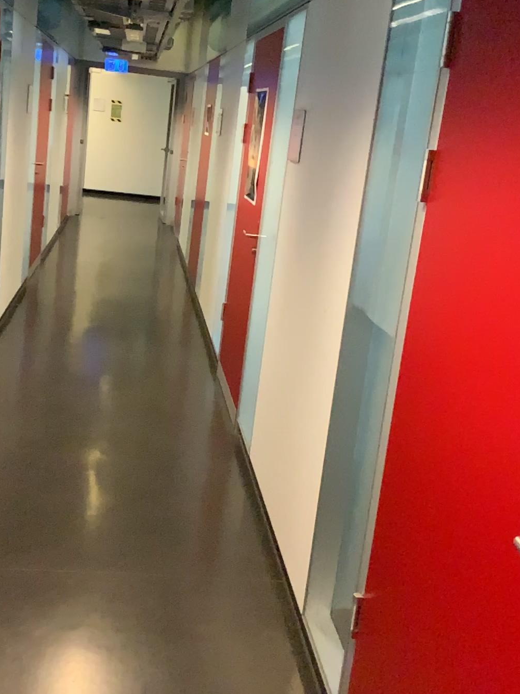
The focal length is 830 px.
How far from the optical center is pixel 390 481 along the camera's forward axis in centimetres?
209

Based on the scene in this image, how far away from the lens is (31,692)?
2364 mm

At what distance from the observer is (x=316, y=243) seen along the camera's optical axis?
3.21 metres

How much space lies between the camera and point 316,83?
10.2 feet

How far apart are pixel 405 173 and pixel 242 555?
5.33 feet

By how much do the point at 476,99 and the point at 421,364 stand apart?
0.60 metres

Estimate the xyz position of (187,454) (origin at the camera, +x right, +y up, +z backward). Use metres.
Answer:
(-0.35, -0.52, -4.08)

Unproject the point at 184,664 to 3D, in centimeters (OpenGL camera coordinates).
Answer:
(-23, -95, -257)

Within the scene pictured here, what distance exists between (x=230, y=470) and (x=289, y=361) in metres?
0.87

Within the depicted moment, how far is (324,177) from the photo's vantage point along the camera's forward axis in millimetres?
3080

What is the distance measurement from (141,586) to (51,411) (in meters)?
1.67

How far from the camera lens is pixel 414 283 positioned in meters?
1.98

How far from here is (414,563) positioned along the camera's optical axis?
190 cm

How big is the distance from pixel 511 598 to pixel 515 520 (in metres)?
0.13

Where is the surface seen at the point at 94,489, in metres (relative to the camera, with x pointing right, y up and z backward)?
(-0.71, -0.61, -3.59)

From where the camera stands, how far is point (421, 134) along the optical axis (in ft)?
7.52

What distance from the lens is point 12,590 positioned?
281 cm

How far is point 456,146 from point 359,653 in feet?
4.24
